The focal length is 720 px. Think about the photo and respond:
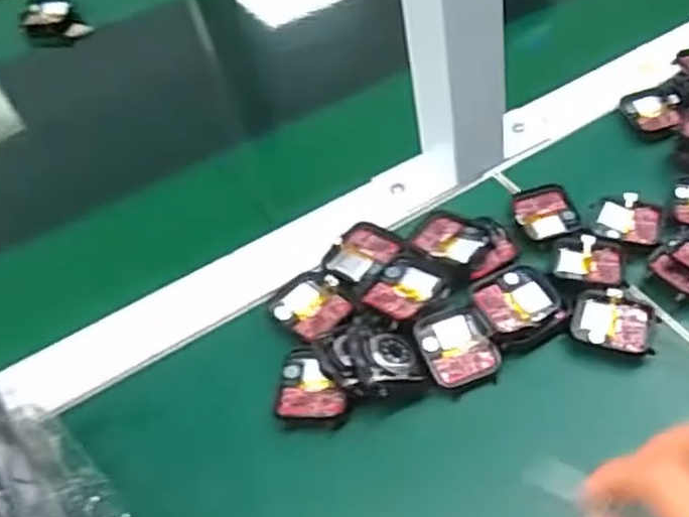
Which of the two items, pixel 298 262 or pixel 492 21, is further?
pixel 298 262

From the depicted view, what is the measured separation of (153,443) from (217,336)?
0.066m

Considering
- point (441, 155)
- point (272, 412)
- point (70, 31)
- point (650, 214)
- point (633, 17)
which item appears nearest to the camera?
point (272, 412)

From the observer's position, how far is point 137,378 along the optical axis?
0.401 meters

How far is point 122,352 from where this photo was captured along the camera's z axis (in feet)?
1.344

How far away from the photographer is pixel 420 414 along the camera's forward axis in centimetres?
36.3

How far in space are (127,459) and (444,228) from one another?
19.9cm

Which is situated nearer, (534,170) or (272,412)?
(272,412)

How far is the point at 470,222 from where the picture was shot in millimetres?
419

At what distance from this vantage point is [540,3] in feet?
4.045

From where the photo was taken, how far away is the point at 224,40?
84.7 centimetres

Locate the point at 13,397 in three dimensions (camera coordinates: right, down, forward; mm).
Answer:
(-149, 67, 382)

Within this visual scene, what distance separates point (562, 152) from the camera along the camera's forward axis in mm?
466

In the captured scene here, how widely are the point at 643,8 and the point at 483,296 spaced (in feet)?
3.361

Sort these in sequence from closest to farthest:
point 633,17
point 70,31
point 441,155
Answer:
point 441,155 → point 70,31 → point 633,17

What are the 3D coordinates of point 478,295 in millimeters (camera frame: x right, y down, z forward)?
(72, 20, 378)

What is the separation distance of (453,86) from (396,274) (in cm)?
11.1

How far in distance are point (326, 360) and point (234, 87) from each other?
57.2cm

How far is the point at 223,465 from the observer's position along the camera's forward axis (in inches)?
14.06

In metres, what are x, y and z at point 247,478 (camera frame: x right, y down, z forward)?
(-0.043, 0.103, 0.352)

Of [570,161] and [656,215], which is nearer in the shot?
[656,215]

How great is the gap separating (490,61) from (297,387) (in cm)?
20.6

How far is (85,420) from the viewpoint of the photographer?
0.383m
